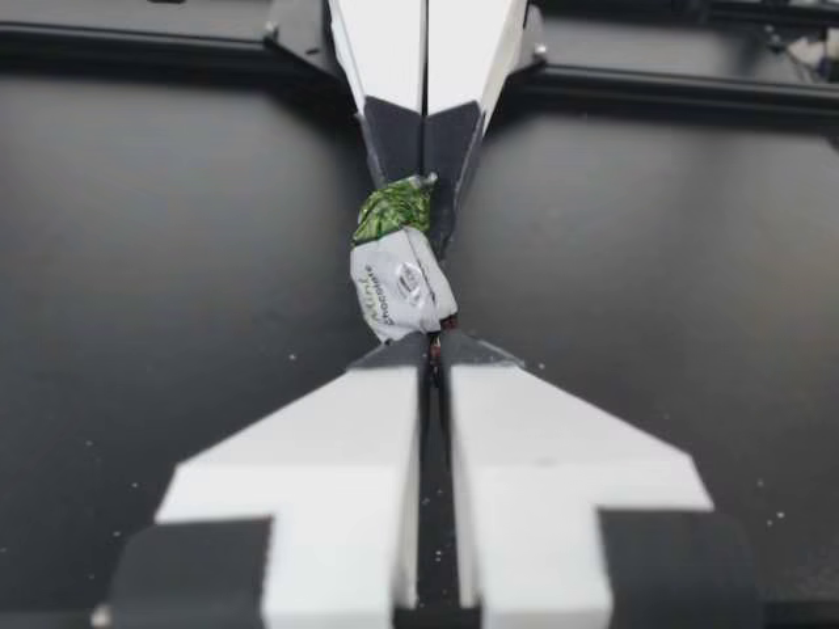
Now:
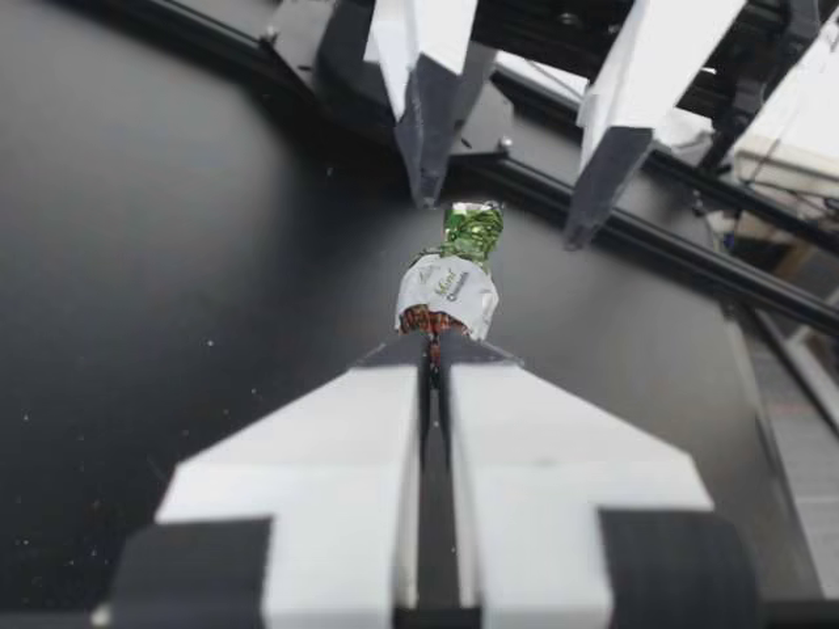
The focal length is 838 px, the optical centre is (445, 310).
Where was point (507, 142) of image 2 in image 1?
[542, 48]
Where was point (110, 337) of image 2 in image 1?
[195, 383]
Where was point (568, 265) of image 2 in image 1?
[645, 154]
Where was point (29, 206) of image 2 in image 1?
[88, 281]
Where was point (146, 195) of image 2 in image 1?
[195, 233]
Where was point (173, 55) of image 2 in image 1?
[186, 86]
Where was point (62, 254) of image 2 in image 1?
[130, 317]
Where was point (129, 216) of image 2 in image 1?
[183, 259]
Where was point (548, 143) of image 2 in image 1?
[590, 34]
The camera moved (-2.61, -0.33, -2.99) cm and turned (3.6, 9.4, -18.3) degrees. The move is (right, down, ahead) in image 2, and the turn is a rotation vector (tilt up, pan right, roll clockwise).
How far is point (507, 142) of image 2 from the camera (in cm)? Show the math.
Match in image 1: (542, 48)
Lens distortion: small
With the camera's turn undone = (542, 48) rotated by (-3.6, -9.4, 18.3) degrees = (473, 128)
Disparity in x = 473 - 507 = -34 px
Pixels from centre = 473 - 445 = 28 px
Depth = (focal length * move right - pixels from centre * move ahead) / disparity = (838 * (-2.61) - 28 * (-2.99)) / (-34) = (-2187.18 - (-83.72)) / (-34) = -2103.46 / (-34) = 61.9 cm
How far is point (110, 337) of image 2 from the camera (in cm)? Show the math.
Match in image 1: (195, 383)
Lens distortion: small
With the camera's turn undone = (195, 383) rotated by (-3.6, -9.4, 18.3) degrees = (17, 331)
Disparity in x = 17 - 110 = -93 px
Pixels from centre = 17 - 445 = -428 px
Depth = (focal length * move right - pixels from centre * move ahead) / disparity = (838 * (-2.61) - (-428) * (-2.99)) / (-93) = (-2187.18 - 1279.72) / (-93) = -3466.9 / (-93) = 37.3 cm
